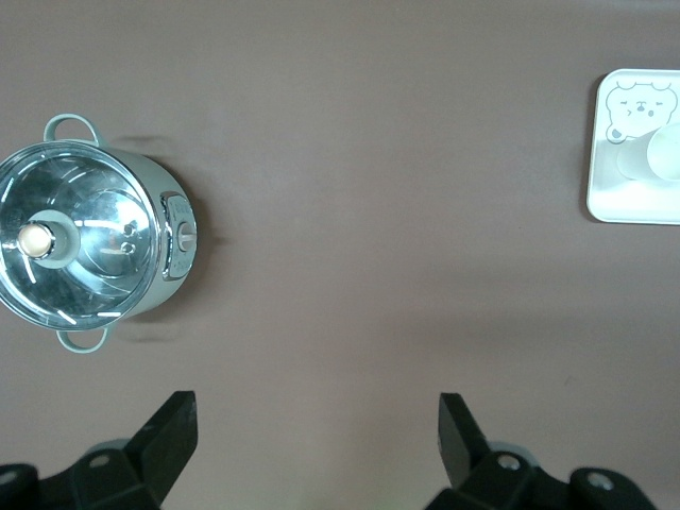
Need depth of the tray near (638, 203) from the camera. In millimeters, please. 614 mm from the camera.
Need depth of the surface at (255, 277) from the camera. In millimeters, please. 652 mm from the camera.
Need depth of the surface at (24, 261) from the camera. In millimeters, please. 534 mm from the camera.
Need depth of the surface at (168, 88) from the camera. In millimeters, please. 626 mm from the camera.
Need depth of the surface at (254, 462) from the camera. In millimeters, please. 684 mm from the camera.
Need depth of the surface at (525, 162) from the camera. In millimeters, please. 620 mm from the camera.
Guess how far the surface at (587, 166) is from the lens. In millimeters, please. It's about 618 mm away.
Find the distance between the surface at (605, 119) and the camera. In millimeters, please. Roughly 606 mm from the viewpoint.
